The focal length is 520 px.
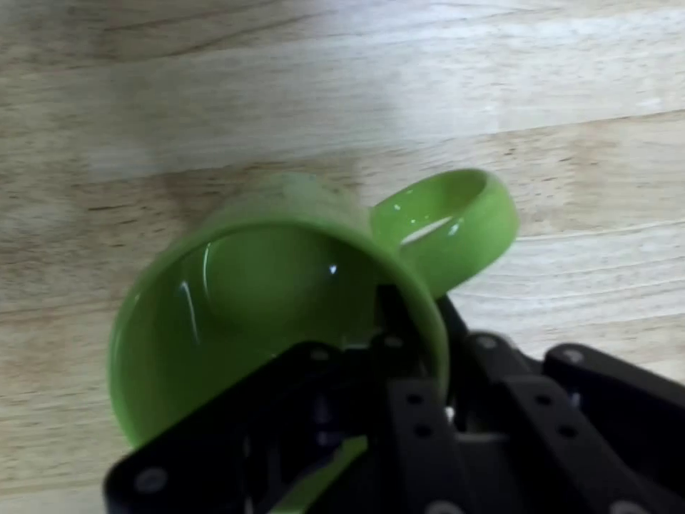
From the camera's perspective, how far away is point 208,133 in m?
0.239

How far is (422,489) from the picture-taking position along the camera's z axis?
0.243 feet

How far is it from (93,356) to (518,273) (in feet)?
0.721

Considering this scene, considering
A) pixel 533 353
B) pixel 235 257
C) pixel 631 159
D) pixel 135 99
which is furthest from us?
pixel 533 353

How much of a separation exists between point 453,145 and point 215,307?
0.132 metres

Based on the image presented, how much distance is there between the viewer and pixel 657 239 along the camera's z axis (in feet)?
0.877

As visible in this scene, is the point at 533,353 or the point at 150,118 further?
the point at 533,353

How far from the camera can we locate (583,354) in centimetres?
12.3

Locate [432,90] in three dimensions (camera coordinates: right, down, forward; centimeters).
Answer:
(4.1, -7.6, 24.1)

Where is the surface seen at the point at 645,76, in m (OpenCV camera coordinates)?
(0.138, -0.083, 0.247)

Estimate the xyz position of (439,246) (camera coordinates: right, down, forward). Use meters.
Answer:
(0.028, -0.003, 0.151)

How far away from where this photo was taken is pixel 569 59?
0.795ft

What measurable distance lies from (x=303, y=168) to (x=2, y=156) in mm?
139

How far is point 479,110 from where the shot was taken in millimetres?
245

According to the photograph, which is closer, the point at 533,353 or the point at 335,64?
the point at 335,64

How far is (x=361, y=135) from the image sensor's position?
0.801ft

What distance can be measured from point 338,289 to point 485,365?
4.08 inches

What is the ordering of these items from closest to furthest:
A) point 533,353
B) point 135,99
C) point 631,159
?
point 135,99 → point 631,159 → point 533,353

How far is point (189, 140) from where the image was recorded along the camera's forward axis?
0.239 metres

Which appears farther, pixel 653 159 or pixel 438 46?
pixel 653 159

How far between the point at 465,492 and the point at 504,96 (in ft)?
0.686

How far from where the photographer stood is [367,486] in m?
0.085

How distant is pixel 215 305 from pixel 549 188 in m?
0.167
